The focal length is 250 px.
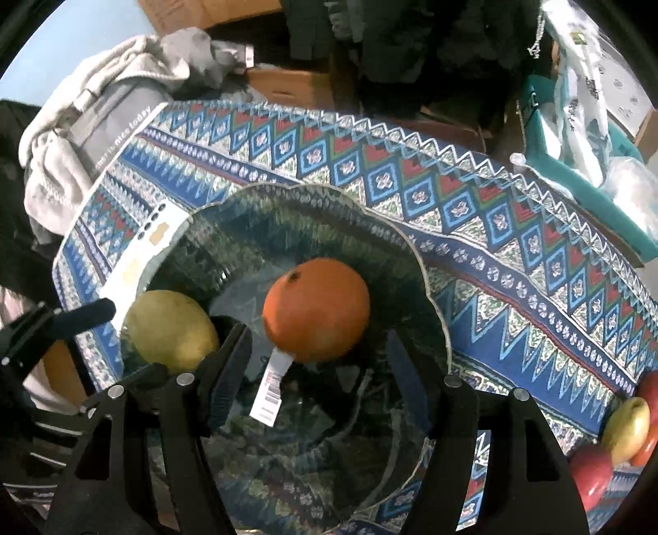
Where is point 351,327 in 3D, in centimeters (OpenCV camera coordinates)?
(1.7, 3.1, 12.5)

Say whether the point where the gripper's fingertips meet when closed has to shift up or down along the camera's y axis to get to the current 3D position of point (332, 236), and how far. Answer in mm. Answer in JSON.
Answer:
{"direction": "up", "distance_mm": 61}

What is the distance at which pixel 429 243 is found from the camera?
6.85 inches

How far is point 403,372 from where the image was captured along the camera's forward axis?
8.9cm

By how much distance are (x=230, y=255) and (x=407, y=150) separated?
0.19 m

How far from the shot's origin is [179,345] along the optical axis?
6.09 inches

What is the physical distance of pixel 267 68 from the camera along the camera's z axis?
0.60 meters

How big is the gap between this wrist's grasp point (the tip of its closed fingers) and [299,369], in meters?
0.06

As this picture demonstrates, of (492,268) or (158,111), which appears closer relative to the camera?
(492,268)

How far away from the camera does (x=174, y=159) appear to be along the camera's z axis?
11.45 inches

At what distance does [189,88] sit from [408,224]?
676 mm

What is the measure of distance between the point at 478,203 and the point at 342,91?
1.950 ft

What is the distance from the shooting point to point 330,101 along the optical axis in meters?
0.59

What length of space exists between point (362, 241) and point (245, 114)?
0.22 m

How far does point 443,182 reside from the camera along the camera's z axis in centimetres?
18.8

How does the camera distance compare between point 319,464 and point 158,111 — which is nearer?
point 319,464

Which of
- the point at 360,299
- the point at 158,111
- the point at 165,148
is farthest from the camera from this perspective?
the point at 158,111

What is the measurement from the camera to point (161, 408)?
5.6cm

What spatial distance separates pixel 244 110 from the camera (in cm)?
26.6

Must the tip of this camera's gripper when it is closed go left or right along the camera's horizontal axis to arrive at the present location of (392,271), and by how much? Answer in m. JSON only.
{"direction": "right", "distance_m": 0.050}

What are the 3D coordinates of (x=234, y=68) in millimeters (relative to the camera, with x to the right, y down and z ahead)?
(-256, -605, 569)

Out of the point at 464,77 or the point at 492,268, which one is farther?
the point at 464,77

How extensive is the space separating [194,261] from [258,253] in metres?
0.07

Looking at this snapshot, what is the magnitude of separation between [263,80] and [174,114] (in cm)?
46.5

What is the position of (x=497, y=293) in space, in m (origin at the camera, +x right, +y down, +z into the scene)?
(0.122, 0.018, 0.141)

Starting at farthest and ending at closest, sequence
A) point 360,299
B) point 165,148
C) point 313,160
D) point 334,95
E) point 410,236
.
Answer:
point 334,95 > point 165,148 > point 313,160 > point 410,236 > point 360,299

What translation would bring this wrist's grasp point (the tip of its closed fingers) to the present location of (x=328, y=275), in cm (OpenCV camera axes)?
(0.4, -3.2, 0.3)
